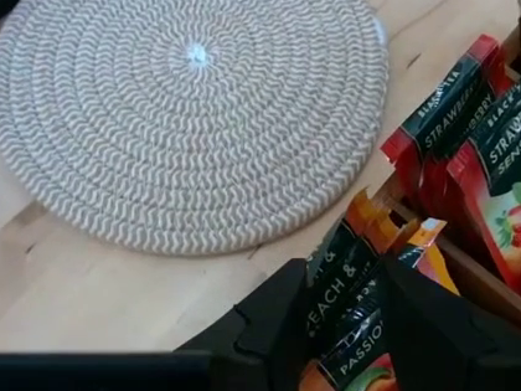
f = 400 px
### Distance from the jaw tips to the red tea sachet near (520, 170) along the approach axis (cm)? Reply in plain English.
To be level with the red tea sachet near (520, 170), the gripper must still advance 3.0 centimetres.

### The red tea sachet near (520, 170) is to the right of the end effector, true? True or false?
True

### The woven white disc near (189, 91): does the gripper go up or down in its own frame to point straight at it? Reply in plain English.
For pointing at the woven white disc near (189, 91), the required vertical shift in the gripper's own frame is up.

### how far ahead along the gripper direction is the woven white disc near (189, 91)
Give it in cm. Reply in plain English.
The gripper's remaining advance to be level with the woven white disc near (189, 91) is 10.6 centimetres.

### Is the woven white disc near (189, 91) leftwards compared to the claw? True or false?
True

